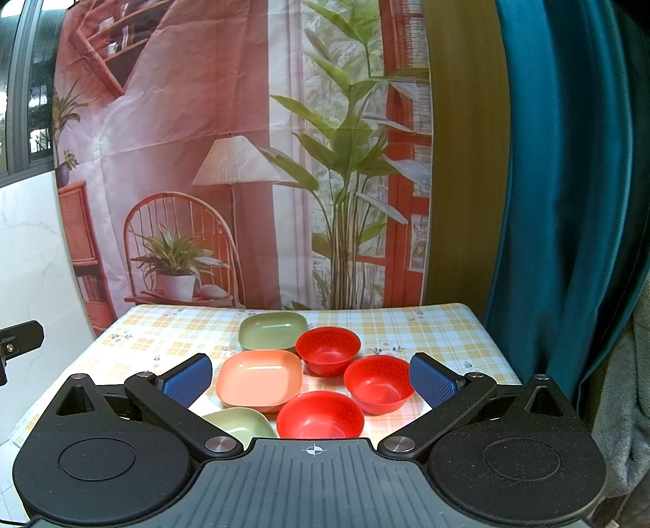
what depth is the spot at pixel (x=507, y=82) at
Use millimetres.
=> 557 millimetres
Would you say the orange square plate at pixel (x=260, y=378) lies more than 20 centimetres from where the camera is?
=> Yes
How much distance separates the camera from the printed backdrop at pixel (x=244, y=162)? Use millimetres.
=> 727 millimetres
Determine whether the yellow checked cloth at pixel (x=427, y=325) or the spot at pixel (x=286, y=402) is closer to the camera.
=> The spot at pixel (x=286, y=402)
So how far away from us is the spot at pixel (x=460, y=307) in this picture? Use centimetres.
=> 74.4 centimetres
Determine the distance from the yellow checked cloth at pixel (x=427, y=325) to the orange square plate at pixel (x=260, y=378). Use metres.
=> 0.401 metres
